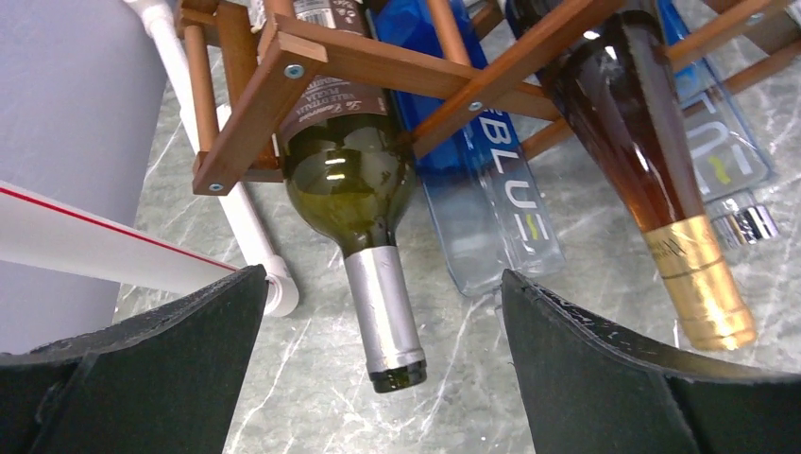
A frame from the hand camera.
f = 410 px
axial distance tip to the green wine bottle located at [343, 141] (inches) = 3.2
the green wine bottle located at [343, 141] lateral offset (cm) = left: 2.2
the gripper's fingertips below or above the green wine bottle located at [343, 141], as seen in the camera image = below
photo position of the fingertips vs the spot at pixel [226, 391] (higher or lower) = higher
